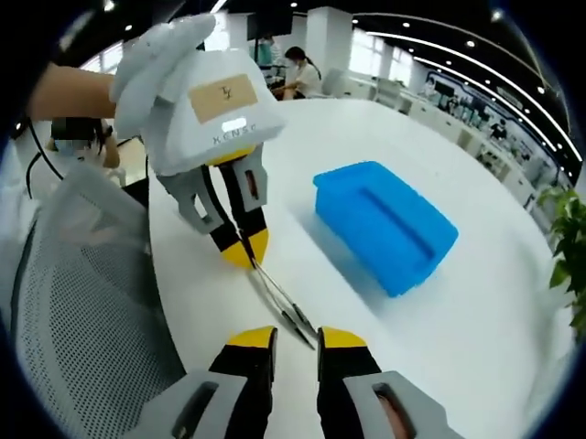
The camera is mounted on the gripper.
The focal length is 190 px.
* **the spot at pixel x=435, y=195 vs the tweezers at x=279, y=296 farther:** The spot at pixel x=435, y=195.
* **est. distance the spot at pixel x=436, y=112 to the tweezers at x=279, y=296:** 109.3 inches.
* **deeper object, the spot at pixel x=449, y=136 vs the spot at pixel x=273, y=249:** The spot at pixel x=449, y=136.
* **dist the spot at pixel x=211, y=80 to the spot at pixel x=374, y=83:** 138.2 inches.
